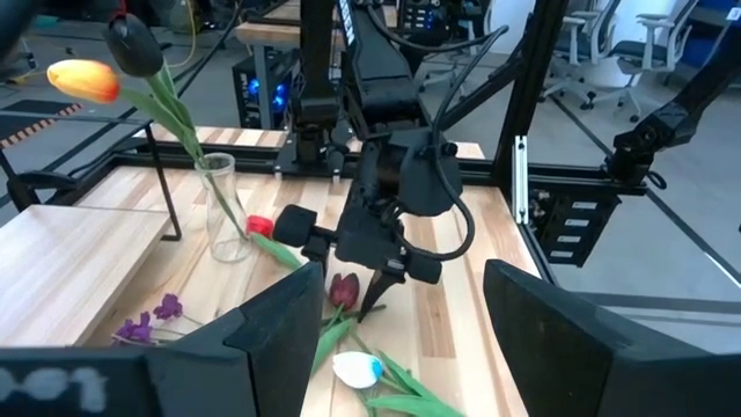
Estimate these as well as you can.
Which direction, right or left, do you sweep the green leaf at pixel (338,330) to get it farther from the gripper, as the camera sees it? Left
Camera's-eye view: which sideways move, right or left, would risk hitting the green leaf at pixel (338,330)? Left
